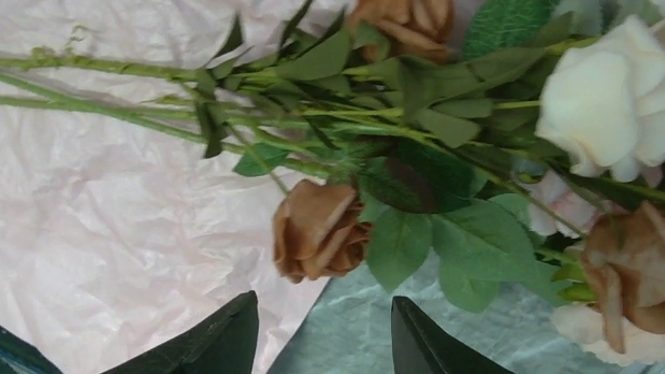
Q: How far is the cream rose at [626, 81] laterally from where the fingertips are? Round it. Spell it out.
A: Eight centimetres to the right.
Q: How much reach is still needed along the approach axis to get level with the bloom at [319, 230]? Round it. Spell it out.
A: Four centimetres.
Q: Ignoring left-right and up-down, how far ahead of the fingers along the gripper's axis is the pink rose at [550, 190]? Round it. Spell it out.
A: Five centimetres.
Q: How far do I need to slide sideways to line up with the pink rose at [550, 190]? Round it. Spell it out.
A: Nine centimetres to the right.
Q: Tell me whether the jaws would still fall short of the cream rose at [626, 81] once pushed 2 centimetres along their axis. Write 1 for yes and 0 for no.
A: 1
